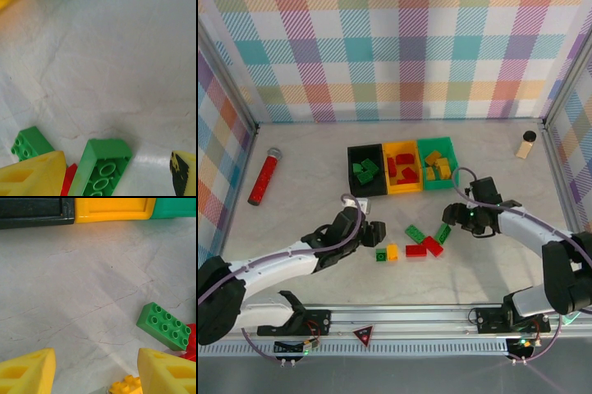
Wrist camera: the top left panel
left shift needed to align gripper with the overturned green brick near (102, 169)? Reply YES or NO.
YES
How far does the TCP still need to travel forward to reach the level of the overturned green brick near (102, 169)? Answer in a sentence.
The approach depth from the fingertips to the overturned green brick near (102, 169) is about 1.8 centimetres.
